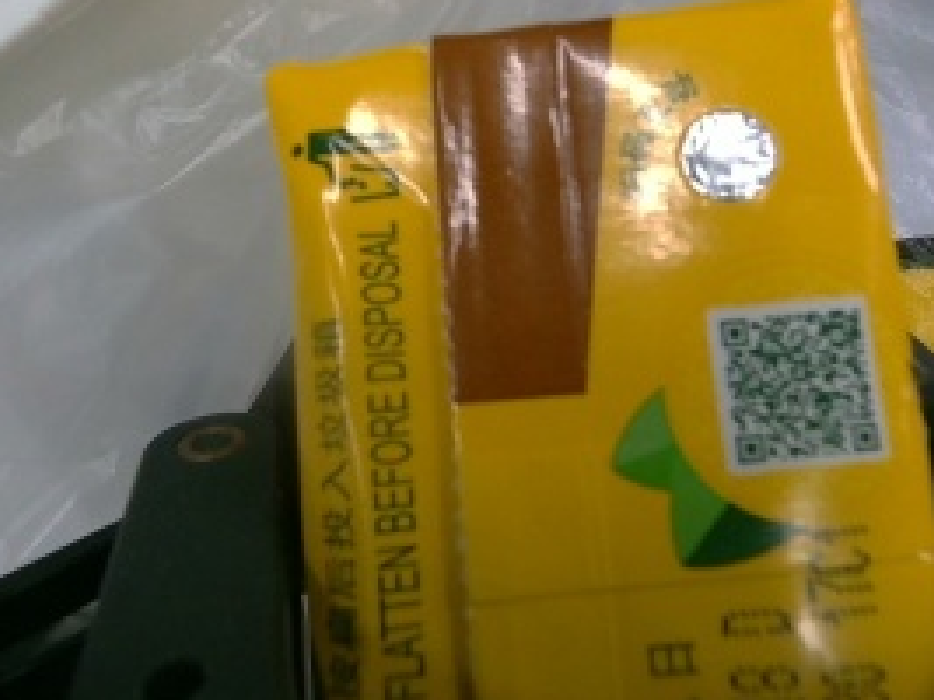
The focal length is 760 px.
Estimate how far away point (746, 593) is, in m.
0.063
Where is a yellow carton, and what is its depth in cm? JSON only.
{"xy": [617, 512], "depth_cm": 6.4}
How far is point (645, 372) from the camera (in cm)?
6.5
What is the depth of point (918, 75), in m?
0.157
